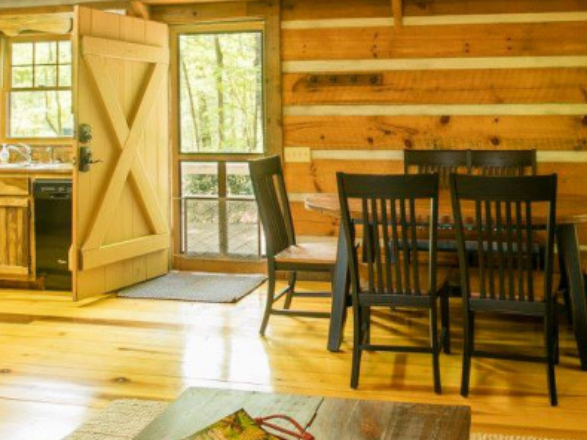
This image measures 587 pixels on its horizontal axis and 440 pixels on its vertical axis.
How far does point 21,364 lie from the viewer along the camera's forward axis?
145 inches

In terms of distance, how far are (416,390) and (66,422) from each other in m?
1.55

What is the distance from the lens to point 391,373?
10.9ft

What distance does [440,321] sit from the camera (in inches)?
161

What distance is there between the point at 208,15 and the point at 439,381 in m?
3.76

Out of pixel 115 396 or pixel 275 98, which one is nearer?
pixel 115 396

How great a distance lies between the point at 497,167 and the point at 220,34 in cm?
268

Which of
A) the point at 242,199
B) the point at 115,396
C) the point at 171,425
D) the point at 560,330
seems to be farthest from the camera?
the point at 242,199

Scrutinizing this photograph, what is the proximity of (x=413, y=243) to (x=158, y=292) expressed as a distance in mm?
2706

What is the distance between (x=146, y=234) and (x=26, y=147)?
1.38 m

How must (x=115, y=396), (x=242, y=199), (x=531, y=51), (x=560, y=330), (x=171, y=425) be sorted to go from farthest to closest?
(x=242, y=199) > (x=531, y=51) > (x=560, y=330) > (x=115, y=396) > (x=171, y=425)

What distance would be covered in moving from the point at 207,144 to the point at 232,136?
0.24m

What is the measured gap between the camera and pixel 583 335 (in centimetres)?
326

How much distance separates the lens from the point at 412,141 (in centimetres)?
501

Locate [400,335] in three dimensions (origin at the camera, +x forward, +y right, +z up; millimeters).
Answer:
(3934, 652, -697)

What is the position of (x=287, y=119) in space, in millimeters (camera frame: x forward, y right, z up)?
(5332, -34, 803)

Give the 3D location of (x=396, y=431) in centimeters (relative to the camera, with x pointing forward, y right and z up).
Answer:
(168, 27, -55)

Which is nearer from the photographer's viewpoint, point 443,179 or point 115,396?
point 115,396

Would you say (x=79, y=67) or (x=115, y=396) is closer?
(x=115, y=396)

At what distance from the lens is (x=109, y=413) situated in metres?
2.96

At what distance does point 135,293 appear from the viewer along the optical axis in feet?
16.9

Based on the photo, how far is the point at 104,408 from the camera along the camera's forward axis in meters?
3.05

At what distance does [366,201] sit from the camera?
305 centimetres
